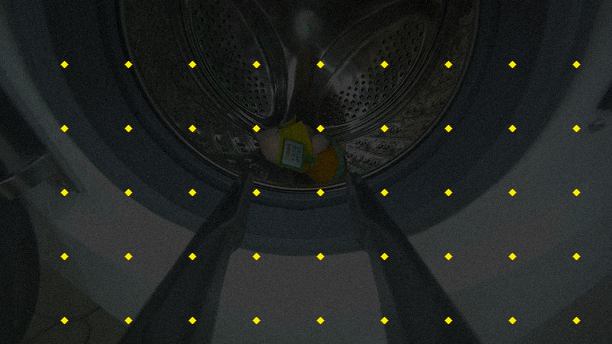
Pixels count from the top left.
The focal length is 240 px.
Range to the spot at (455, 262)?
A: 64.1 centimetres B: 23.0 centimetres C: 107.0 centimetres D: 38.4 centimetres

B

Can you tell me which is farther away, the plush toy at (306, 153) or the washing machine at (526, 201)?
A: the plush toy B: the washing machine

A

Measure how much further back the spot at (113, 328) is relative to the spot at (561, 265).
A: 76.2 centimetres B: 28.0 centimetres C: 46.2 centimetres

B

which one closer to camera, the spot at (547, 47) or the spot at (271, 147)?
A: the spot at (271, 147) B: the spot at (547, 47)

B

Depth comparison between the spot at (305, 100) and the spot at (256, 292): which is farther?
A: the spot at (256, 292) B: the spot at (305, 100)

B

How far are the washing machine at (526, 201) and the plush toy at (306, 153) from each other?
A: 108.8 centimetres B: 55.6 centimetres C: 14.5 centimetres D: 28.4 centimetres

D

